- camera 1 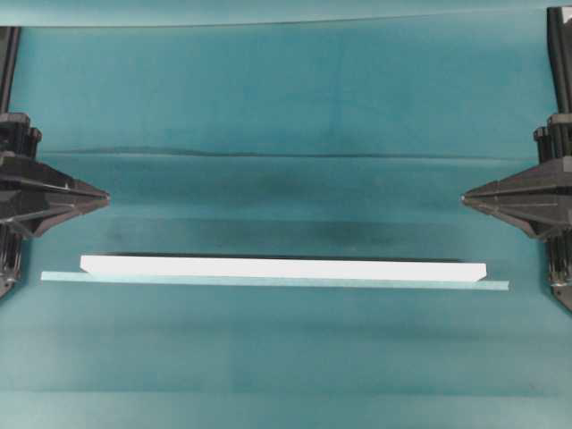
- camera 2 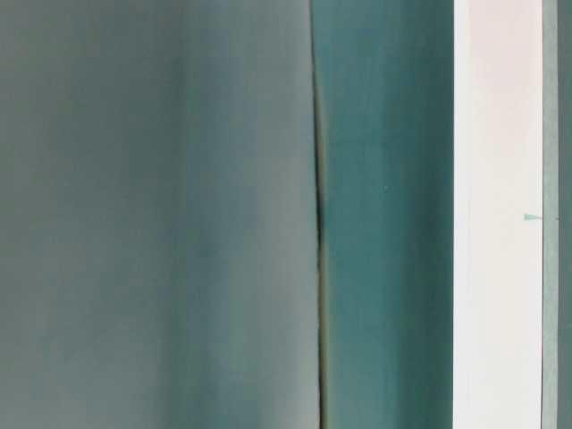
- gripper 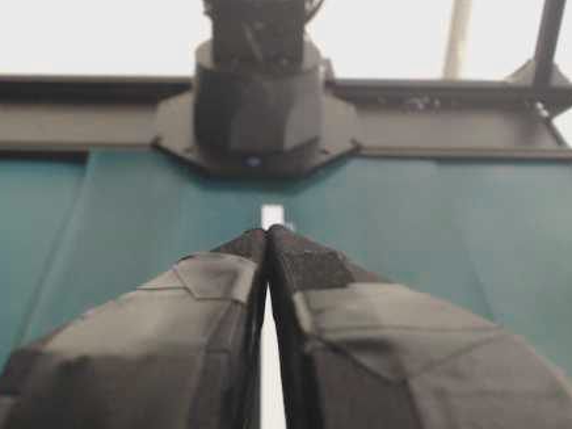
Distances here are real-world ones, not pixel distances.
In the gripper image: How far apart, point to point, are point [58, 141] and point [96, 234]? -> 16.6 centimetres
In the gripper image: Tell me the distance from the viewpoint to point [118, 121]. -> 80.9 centimetres
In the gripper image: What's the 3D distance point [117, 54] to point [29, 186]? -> 60.9 centimetres
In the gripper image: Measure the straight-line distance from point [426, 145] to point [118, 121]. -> 29.7 centimetres
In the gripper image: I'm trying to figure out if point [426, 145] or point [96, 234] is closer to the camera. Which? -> Point [96, 234]
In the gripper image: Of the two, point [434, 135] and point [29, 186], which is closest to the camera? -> Point [29, 186]
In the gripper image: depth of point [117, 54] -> 126.4 centimetres
